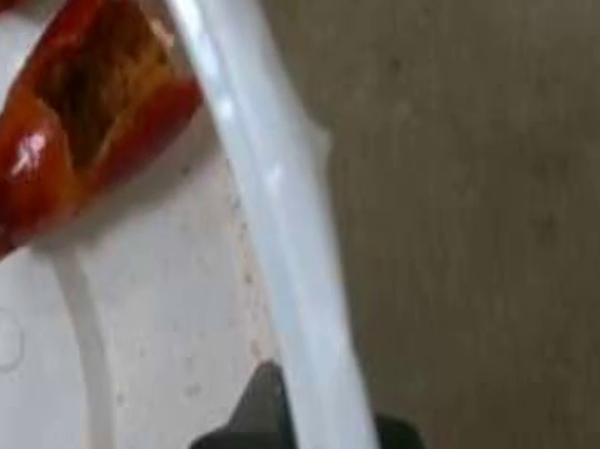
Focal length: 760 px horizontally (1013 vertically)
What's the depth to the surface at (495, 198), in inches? About 28.3 in.
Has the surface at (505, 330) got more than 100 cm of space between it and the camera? No.
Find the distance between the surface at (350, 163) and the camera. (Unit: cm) About 73.9 cm.
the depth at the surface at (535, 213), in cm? About 71.4 cm.
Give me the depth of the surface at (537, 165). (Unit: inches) About 27.9 in.
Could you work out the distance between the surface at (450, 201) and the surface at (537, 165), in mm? About 78 mm.
